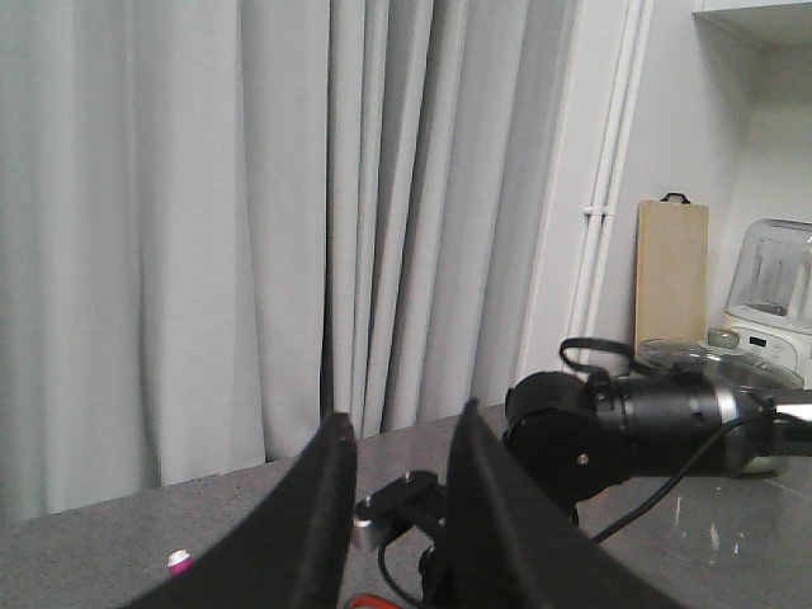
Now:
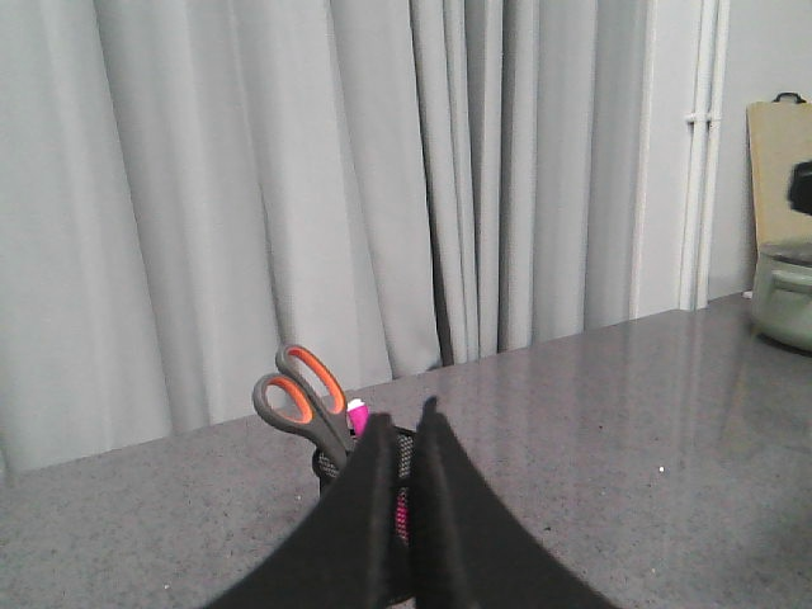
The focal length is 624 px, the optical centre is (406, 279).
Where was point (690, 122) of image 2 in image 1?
[587, 214]
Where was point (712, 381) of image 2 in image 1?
hidden
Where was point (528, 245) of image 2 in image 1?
[423, 323]
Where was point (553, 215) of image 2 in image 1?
[451, 294]
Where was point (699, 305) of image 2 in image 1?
hidden
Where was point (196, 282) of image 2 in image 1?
[48, 353]
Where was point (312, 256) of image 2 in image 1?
[191, 329]
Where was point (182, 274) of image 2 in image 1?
[32, 342]
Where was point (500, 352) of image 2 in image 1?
[383, 431]
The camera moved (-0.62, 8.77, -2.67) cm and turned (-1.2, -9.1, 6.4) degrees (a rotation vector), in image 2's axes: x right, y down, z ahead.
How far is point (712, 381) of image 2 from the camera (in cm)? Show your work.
Same point in image 1: hidden, so can't triangulate
Estimated depth: about 82.4 cm
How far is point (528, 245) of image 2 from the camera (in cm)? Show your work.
Same point in image 1: (423, 323)
Lens distortion: small
Corrected for the turn = (423, 323) rotated by (1.2, 9.1, -6.4) degrees = (527, 303)
Shift in y = 303 - 245 = 58 px
Pixels from centre = 303 - 279 = 24 px
Depth = (focal length * move down - pixels from centre * move ahead) / shift = (624 * 8.77 - 24 * (-2.67)) / 58 = (5472.48 - (-64.08)) / 58 = 5536.56 / 58 = 95.5 cm
